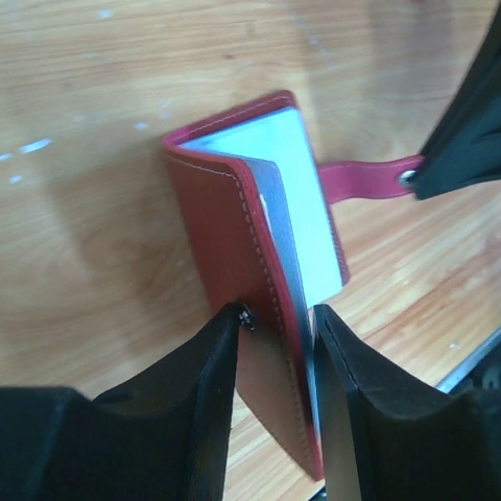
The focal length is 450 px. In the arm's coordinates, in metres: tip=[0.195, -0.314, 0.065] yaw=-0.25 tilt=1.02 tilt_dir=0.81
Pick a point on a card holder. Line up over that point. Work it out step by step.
Card holder: pixel (213, 182)
Spot straight below the gripper: (197, 292)
Gap right in the image ≈ -0.023 m, ignoring height (the point only appears right of the landing spot because of the viewpoint)
Gap up in the image ≈ 0.041 m
Image right, in the arm's axes = (cos(yaw), sin(yaw)) = (cos(-0.25), sin(-0.25)) = (0.969, -0.247)
Image up, in the arm's axes = (-sin(yaw), cos(yaw)) = (0.247, 0.969)
Move = gap right * image right + gap up * image up = -0.023 * (0.969, -0.247) + 0.041 * (0.247, 0.969) = (-0.012, 0.045) m
New position = tip + move = (0.195, -0.314) + (-0.012, 0.045) = (0.183, -0.269) m
Distance to move = sqrt((-0.012)^2 + 0.045^2) = 0.047 m
Lined up to begin with (within 0.02 m)? 0.047 >= 0.02, so no
